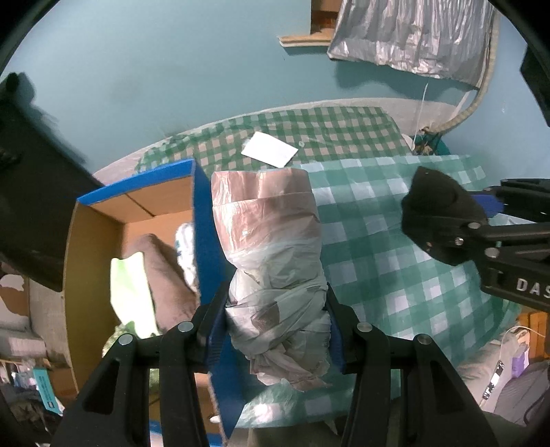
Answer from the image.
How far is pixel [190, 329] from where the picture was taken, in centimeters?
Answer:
about 7.3 cm
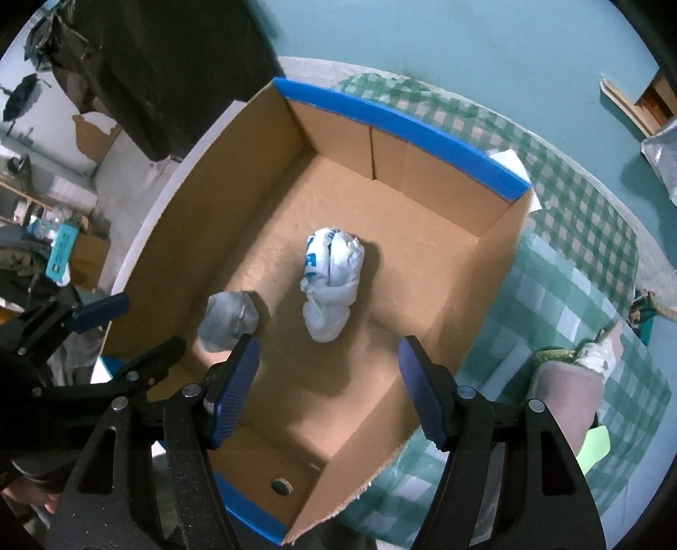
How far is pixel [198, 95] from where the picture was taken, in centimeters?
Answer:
about 58.4 cm
